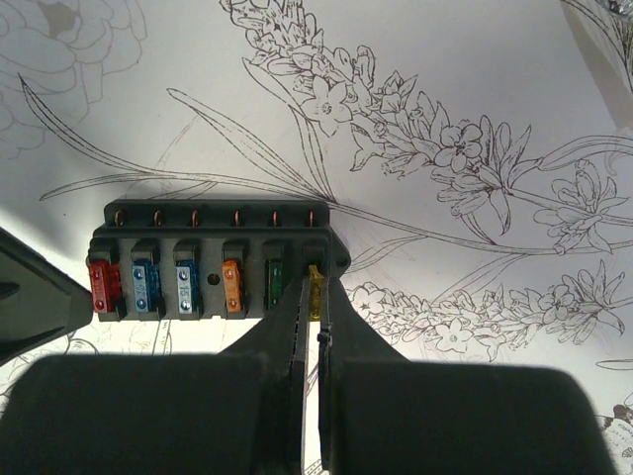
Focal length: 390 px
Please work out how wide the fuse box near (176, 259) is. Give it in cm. about 4.8 centimeters
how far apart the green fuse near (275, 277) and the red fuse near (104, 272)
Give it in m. about 0.062 meters
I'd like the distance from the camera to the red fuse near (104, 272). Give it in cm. about 14.0 centimeters
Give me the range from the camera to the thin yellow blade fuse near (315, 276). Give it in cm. about 14.4 centimeters
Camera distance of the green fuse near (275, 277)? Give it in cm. about 14.6 centimeters
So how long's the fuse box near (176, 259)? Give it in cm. about 10.4 centimeters
